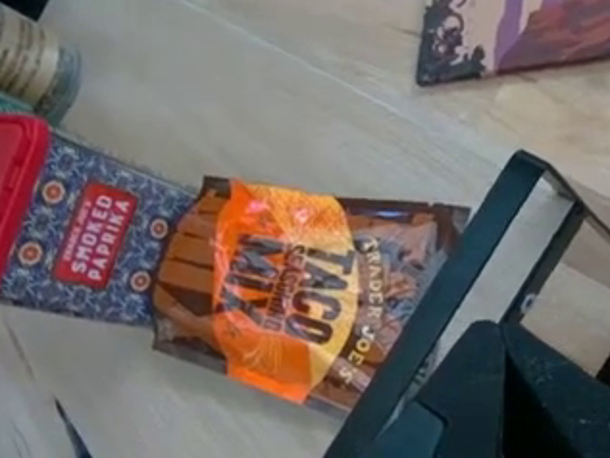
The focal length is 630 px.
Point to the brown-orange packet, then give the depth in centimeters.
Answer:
[305, 305], 22.7 centimeters

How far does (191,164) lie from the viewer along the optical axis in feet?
1.030

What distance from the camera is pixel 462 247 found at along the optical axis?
0.163 m

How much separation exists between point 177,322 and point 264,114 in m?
0.100

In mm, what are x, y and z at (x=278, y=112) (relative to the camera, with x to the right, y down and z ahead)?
(-11, -52, 287)

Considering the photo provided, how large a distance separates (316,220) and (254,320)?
4.3 centimetres

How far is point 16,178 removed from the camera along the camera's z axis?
234mm

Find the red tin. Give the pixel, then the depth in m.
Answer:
(27, 220), 0.236 m

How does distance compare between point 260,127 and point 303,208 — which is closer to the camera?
point 303,208

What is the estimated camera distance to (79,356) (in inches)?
12.67

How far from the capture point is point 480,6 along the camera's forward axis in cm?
40.3

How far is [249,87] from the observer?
304mm

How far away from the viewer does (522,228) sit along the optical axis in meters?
0.182

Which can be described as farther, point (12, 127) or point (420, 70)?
point (420, 70)

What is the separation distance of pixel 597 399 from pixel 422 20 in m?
0.414

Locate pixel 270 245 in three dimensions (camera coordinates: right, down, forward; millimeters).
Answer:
(-12, 6, 242)

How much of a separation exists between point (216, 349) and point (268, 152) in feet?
0.293

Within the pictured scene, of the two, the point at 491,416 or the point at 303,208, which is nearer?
the point at 491,416

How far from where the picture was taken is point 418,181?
22.5cm
